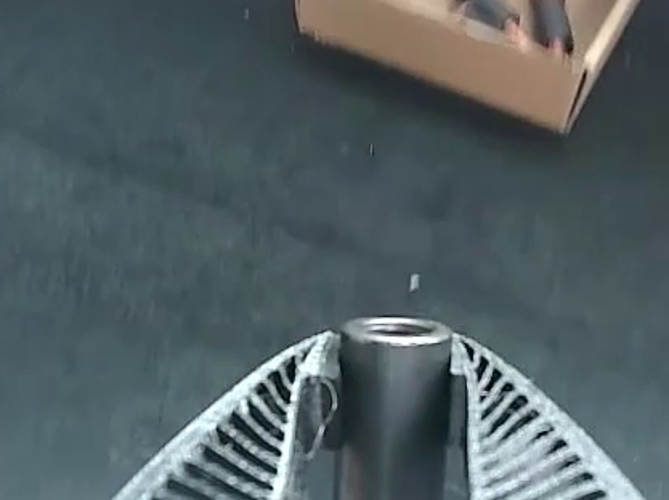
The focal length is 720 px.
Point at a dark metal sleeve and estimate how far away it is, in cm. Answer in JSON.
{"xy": [395, 359], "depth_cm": 11.9}
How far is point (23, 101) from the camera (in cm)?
32.9
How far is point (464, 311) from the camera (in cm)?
28.4
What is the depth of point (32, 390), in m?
0.25
